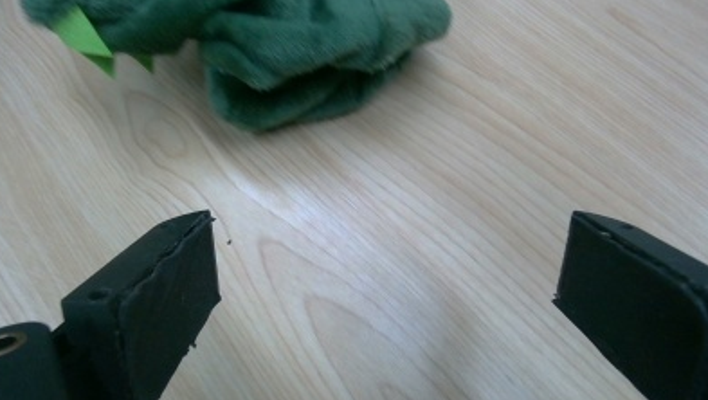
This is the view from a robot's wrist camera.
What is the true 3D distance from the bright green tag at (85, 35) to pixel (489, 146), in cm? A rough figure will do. approx. 16 cm
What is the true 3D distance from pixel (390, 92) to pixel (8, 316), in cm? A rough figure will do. approx. 17 cm
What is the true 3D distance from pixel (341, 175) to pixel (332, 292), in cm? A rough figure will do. approx. 5 cm
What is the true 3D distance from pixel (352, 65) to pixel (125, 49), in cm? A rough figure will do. approx. 8 cm
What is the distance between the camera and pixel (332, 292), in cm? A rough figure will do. approx. 14 cm
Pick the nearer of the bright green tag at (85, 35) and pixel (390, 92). the bright green tag at (85, 35)
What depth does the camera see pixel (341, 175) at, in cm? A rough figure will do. approx. 16 cm
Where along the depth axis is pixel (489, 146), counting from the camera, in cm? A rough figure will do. approx. 17 cm
